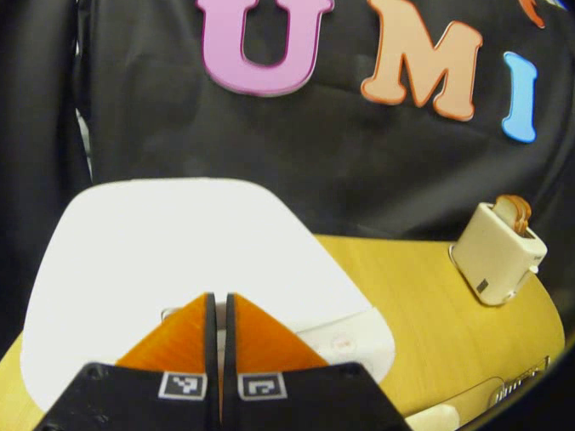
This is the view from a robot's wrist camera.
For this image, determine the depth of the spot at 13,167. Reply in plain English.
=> The camera is separated from the spot at 13,167 by 328 mm.
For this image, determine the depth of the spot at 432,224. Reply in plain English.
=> The camera is separated from the spot at 432,224 by 722 mm.
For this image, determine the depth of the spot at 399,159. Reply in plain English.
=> The camera is separated from the spot at 399,159 by 629 mm.
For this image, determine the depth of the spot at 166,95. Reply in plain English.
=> The camera is separated from the spot at 166,95 by 529 mm.
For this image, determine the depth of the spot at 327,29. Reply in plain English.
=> The camera is separated from the spot at 327,29 by 463 mm.
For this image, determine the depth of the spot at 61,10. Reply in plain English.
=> The camera is separated from the spot at 61,10 by 259 mm.
